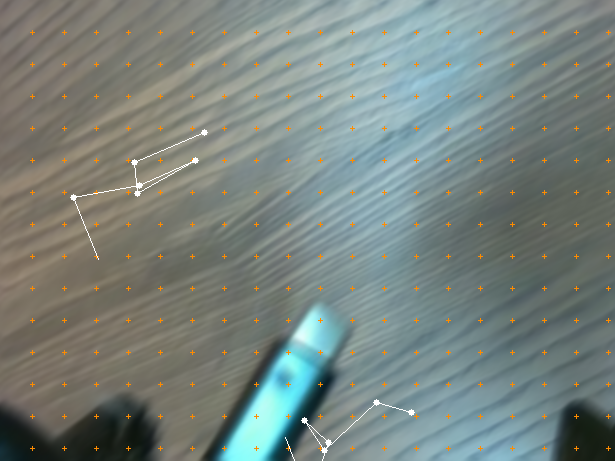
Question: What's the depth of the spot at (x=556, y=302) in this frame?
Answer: 27.2 cm

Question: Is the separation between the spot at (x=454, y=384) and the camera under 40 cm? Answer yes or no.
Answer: yes

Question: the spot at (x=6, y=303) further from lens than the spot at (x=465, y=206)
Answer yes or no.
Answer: yes

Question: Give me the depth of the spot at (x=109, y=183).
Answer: 31.6 cm

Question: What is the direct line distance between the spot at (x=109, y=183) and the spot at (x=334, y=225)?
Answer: 11.5 cm

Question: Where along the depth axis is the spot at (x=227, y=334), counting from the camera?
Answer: 31.4 cm

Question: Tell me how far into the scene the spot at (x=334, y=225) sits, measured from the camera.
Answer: 29.2 cm

